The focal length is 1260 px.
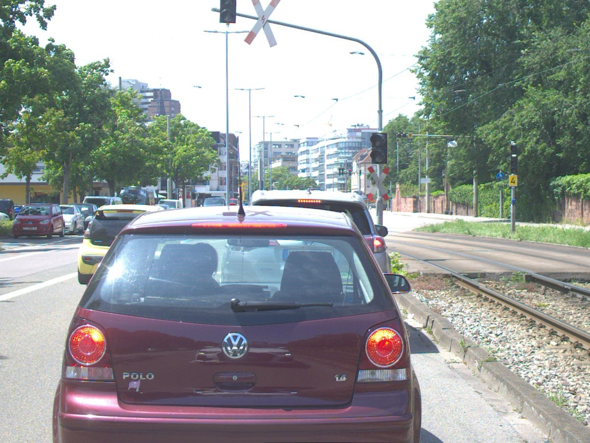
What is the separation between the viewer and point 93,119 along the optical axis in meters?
71.9

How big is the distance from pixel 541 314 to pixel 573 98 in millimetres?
52629

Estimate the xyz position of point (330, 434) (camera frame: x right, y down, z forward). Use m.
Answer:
(0.15, 0.86, 5.13)

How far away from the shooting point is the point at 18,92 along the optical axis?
49806mm

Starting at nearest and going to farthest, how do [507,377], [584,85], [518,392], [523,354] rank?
[518,392] → [507,377] → [523,354] → [584,85]

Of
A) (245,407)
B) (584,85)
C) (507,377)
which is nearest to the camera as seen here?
(245,407)

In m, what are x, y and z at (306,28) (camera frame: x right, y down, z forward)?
(0.29, -4.54, 29.96)

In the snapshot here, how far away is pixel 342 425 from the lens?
17.0 feet

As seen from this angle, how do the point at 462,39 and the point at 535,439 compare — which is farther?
the point at 462,39

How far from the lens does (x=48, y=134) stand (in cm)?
6259

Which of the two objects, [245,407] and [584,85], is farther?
[584,85]

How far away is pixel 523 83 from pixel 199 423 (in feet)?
224

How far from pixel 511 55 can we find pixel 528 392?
63877mm

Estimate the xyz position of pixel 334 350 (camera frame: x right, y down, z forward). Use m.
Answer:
(0.16, 0.53, 5.26)

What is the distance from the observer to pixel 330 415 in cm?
519

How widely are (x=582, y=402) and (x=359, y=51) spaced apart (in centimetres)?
2834

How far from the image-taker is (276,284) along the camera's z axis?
5.24 metres

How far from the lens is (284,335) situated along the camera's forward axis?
17.0ft

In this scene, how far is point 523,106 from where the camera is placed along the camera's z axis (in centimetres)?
7154

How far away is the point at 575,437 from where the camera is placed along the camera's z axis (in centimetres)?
784

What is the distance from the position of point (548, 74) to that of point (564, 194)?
672 cm

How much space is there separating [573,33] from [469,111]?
8.30 metres

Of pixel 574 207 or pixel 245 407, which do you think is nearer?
pixel 245 407
